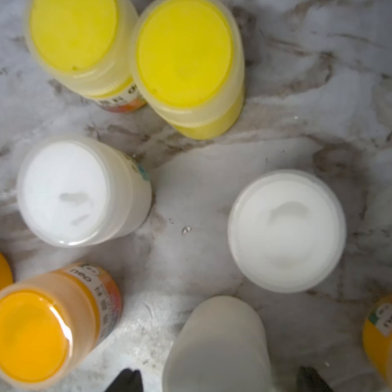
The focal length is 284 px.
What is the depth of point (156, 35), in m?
0.082
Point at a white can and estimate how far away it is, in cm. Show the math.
Location: (217, 346)
Endpoints: (162, 374), (271, 366)
Size in the image = √((271 - 162)² + (374 - 366)²) = 109 px
Real size ≈ 3.4 cm
Distance from the camera = focal length · real size / size in the image = 284 · 3.4 / 109 = 8.9 cm
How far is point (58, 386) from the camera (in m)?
0.129
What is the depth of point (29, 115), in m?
0.124
